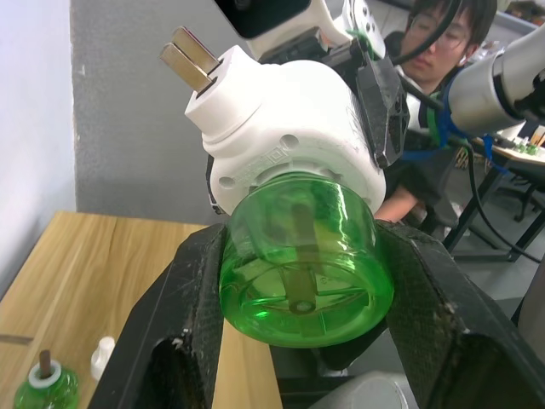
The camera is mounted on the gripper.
Input: 5 cm wide hole, the green bottle at column 305, row 283 pass or not
(yes/no)
Output: yes
Input: Please tell me the depth of the green bottle at column 305, row 283 as seen from the camera. Measure in centimetres. Round it. Digits only.
Output: 8
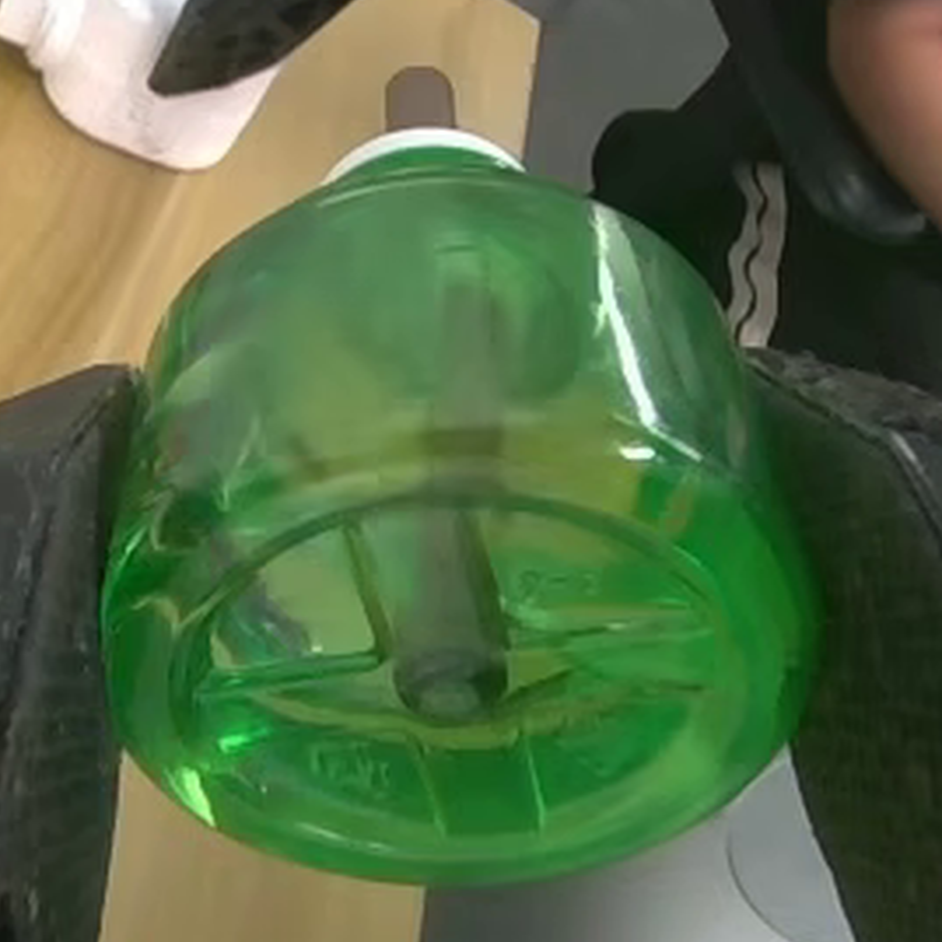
Input: 7 cm wide hole, the green liquid bottle at column 456, row 593 pass or not
(yes/no)
Output: yes
Input: Please tell me the depth of the green liquid bottle at column 456, row 593 as seen from the camera. Measure in centimetres. Round it. Digits only.
Output: 8
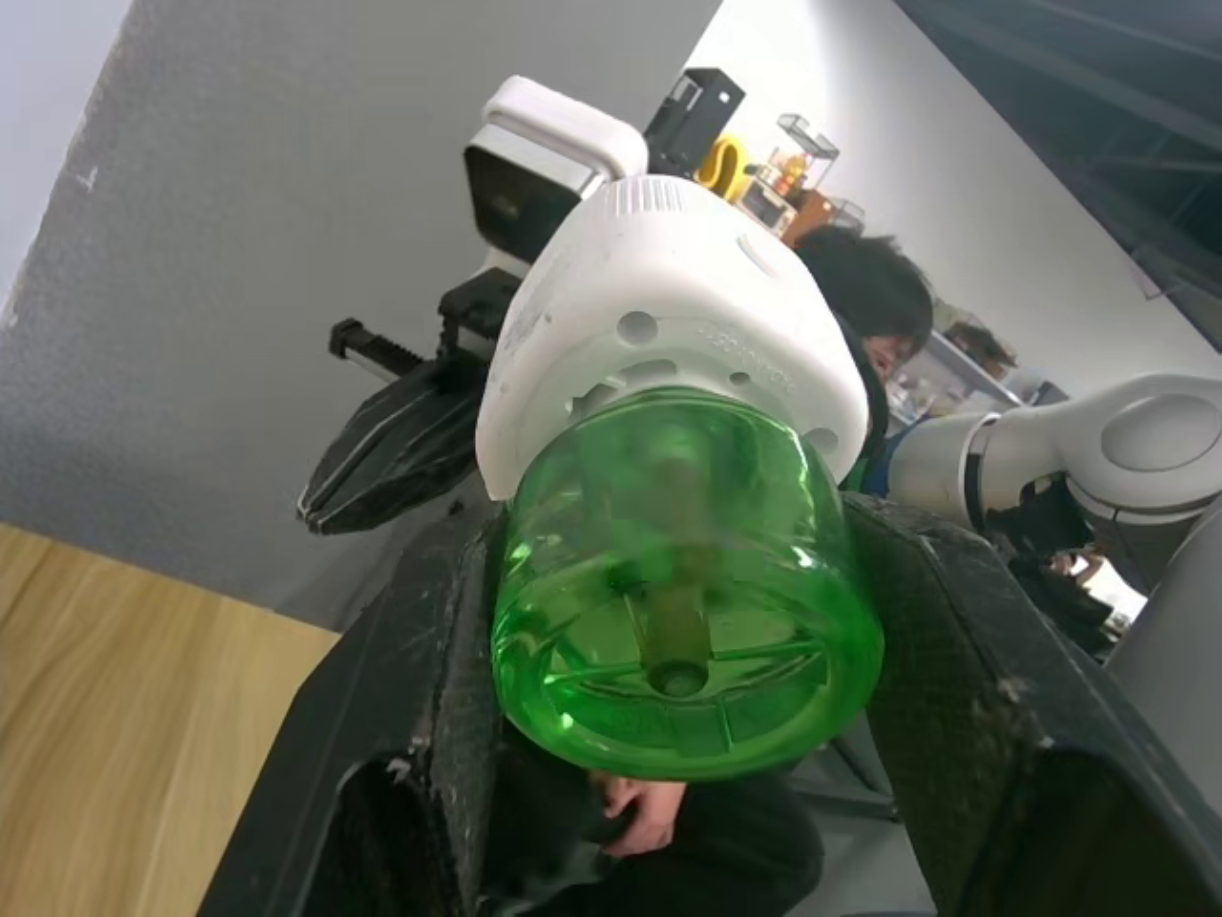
Input: Please tell me the depth of the green bottle at column 684, row 635 as seen from the camera. Measure in centimetres. Round it. Digits only.
Output: 8
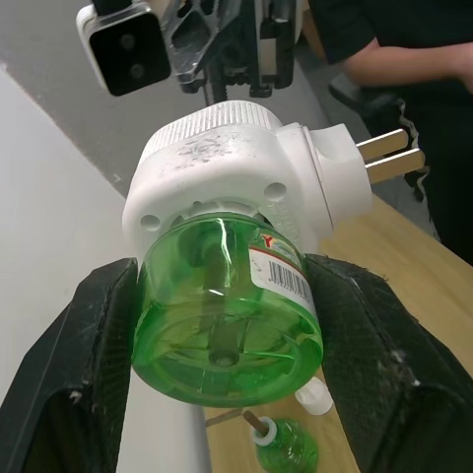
Input: Please tell me the depth of the green bottle at column 227, row 335 as seen from the camera. Measure in centimetres. Round it. Digits only.
Output: 8
